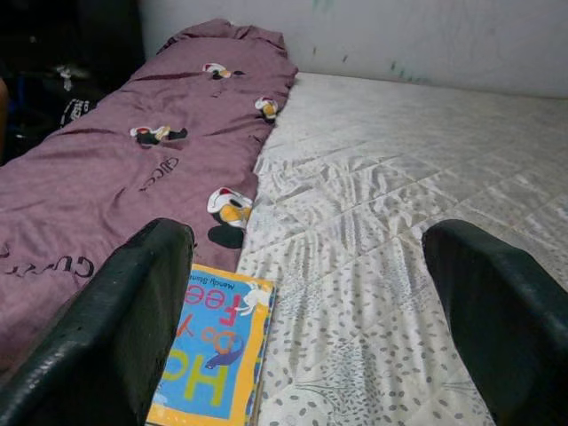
From the book near <212, 355> to the point at <57, 307> it is 6.5 inches.
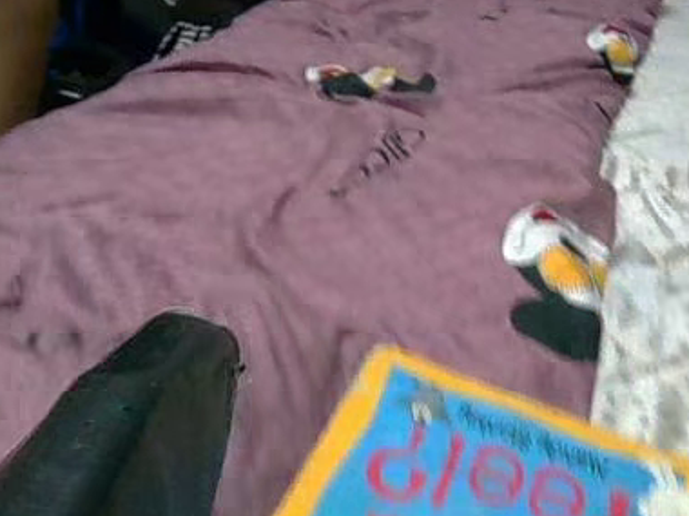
From the point at <666, 176> to the point at <15, 475> it is 25.0 inches.
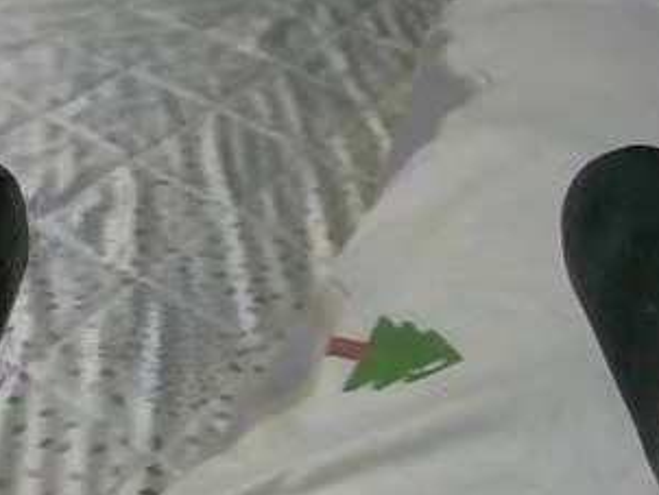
From the point at <42, 38> to the point at <337, 33> it is 10.9 inches.
